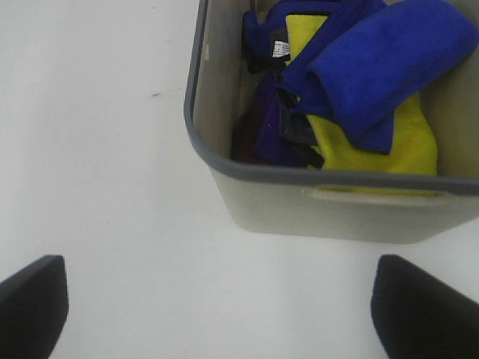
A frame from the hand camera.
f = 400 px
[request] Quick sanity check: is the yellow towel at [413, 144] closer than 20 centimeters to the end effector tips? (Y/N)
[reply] N
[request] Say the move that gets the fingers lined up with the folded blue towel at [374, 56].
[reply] 14.3 centimeters to the right, 4.5 centimeters up
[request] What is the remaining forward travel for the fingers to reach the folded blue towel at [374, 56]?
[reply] 27.5 centimeters
